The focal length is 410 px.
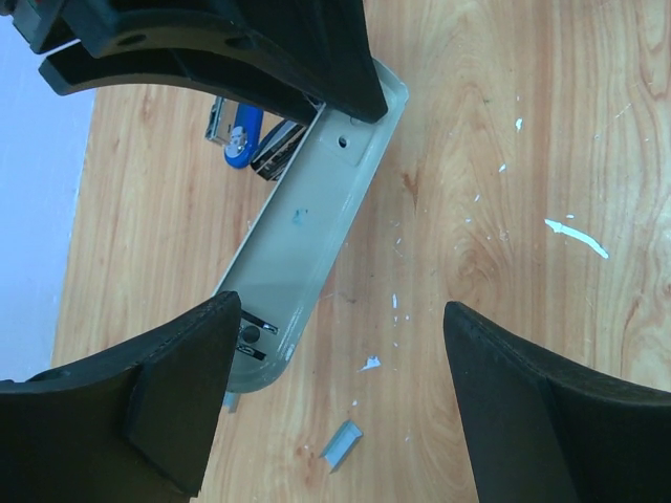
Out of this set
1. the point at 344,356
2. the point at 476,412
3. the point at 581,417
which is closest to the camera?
the point at 581,417

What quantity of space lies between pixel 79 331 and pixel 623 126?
0.568 metres

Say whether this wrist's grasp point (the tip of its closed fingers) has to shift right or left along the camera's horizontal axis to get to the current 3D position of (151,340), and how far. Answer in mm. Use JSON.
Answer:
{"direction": "left", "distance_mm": 45}

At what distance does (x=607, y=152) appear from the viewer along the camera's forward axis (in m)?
0.202

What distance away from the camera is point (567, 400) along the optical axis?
0.066 metres

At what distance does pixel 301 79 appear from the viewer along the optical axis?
15.2cm

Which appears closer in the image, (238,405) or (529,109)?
(529,109)

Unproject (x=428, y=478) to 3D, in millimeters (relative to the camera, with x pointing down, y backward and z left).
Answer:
(125, -228, -48)

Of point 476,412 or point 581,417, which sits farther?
point 476,412

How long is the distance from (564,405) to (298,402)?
0.802 ft

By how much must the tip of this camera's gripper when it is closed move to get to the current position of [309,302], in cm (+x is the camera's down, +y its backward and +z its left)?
(0.1, -1.7, 1.2)

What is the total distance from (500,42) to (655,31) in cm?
7.6

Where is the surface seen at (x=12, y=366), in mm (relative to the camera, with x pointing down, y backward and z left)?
(136, -494, 403)

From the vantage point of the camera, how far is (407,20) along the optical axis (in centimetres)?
28.6

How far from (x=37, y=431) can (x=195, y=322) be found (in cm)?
5.8

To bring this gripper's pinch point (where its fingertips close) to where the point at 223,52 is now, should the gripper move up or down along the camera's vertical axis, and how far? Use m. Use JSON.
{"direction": "up", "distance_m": 0.085}

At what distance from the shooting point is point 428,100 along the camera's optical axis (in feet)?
0.872

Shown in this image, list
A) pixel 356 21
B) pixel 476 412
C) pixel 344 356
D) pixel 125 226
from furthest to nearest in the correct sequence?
pixel 125 226, pixel 344 356, pixel 356 21, pixel 476 412

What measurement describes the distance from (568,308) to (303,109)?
162mm

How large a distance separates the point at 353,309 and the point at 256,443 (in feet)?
0.428

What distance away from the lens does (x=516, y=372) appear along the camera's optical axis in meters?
0.086

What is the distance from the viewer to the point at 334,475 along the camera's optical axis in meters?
0.262

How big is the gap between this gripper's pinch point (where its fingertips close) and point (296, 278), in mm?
25

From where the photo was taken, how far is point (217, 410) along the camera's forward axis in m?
0.126

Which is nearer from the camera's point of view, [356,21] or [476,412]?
[476,412]

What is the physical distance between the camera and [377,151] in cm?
18.7

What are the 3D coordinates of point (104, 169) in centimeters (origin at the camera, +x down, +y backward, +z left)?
(-11.1, -52.5, 30.7)
